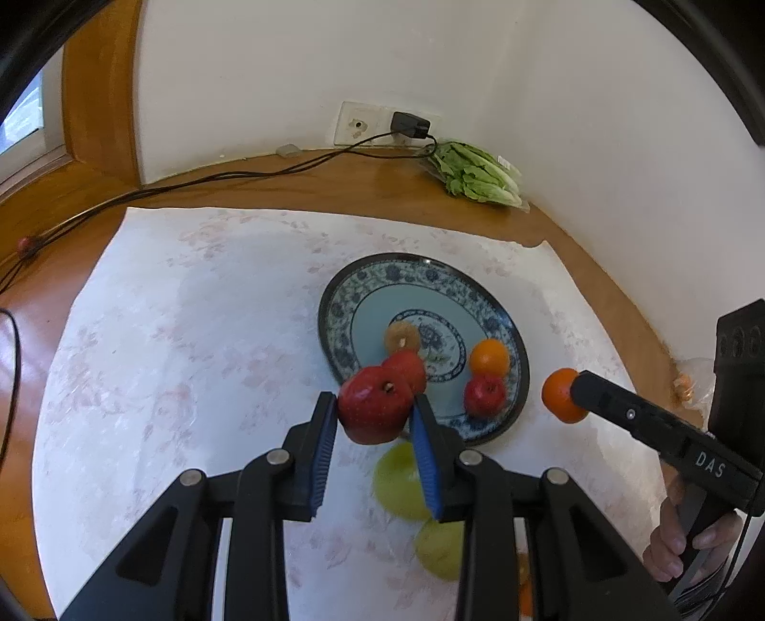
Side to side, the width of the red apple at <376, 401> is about 3 cm.
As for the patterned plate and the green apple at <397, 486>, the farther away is the patterned plate.
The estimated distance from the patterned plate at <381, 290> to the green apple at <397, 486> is 16 cm.
